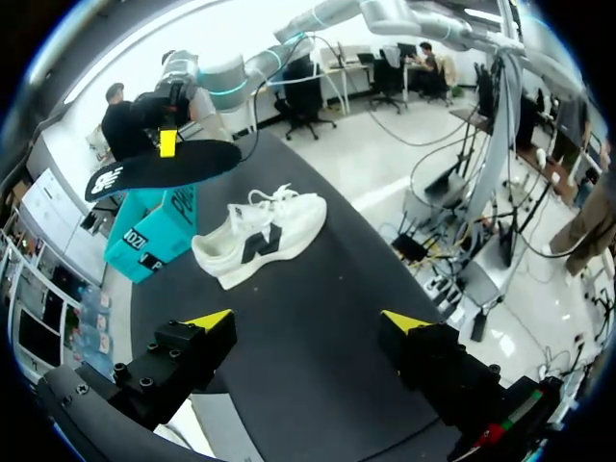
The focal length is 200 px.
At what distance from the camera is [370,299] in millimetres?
324

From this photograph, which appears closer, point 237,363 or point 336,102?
point 237,363

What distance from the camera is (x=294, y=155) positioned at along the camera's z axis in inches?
26.22

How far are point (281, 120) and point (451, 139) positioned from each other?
2.612 m

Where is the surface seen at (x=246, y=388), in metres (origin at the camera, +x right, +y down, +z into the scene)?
(-0.105, 0.260, 0.264)

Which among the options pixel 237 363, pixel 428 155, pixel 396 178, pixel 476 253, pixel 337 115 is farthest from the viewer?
pixel 337 115

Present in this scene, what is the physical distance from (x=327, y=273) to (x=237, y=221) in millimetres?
188

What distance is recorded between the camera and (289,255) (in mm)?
403

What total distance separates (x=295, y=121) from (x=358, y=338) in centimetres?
291.4

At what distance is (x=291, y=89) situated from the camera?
6.000 feet

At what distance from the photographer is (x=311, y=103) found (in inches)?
79.29

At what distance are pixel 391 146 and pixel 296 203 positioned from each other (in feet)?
6.639

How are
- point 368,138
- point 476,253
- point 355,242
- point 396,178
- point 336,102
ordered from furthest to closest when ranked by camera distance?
point 336,102
point 368,138
point 396,178
point 476,253
point 355,242

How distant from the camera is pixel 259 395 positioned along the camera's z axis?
0.837ft

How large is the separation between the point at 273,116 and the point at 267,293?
3284mm

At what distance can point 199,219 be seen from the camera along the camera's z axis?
1.847 feet

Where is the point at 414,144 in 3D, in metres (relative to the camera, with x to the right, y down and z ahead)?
(1.192, -1.027, 1.898)

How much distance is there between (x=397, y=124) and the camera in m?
2.267

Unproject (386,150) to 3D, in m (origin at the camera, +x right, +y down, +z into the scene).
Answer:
(0.830, -0.910, 1.916)

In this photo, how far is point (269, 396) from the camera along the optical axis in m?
0.252

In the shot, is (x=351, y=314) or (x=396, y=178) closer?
(x=351, y=314)

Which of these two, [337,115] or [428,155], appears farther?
[337,115]

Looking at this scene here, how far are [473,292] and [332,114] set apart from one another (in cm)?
304.4
